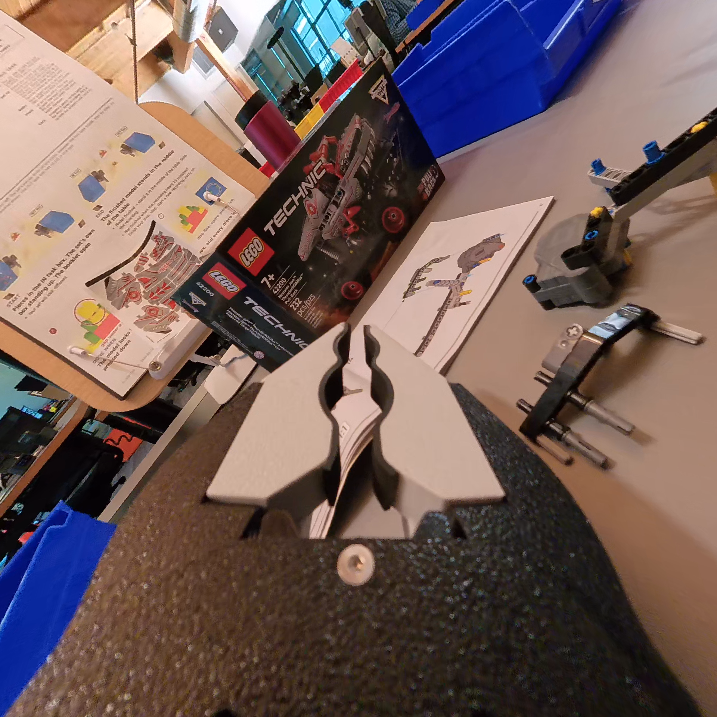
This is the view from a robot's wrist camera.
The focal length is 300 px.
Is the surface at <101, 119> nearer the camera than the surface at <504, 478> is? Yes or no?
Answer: No
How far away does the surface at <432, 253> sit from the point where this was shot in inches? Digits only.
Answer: 11.7
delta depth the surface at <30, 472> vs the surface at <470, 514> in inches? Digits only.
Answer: 46.2
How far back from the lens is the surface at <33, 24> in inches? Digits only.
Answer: 133.9
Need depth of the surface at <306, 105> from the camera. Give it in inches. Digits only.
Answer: 79.7
